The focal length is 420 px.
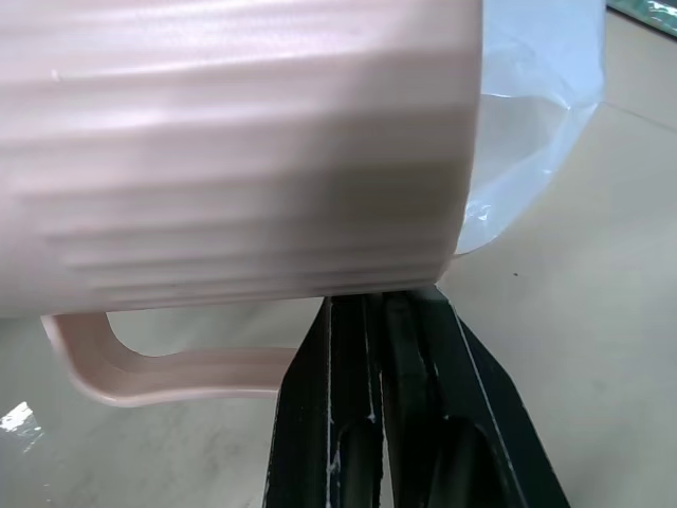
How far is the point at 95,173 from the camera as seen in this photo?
2.10 inches

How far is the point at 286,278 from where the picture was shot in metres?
0.06

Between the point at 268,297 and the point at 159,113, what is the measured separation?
0.03m

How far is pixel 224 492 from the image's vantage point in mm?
130

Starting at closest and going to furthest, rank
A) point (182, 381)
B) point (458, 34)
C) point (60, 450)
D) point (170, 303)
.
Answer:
1. point (458, 34)
2. point (170, 303)
3. point (182, 381)
4. point (60, 450)

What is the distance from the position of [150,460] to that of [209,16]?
0.14m

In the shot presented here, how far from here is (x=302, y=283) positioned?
2.55 inches

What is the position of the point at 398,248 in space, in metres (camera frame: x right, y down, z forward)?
(0.010, -0.001, 0.061)

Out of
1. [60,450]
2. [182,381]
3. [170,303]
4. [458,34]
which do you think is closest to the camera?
[458,34]

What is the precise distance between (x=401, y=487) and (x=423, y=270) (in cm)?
3.4

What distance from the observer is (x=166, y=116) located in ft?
0.17

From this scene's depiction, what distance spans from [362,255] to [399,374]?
18mm

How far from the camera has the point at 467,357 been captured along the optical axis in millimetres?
64

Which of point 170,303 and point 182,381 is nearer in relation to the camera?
point 170,303

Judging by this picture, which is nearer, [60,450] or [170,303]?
[170,303]

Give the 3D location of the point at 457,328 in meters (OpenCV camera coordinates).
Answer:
(0.020, 0.012, 0.068)

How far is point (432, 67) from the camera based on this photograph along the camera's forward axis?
50 mm

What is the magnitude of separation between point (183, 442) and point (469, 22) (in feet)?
0.47

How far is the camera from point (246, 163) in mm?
53

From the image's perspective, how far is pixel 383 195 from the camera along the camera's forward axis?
0.181 feet

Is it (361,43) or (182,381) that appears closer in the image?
(361,43)

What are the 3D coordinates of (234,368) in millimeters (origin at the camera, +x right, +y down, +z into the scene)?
(-23, 27, 99)
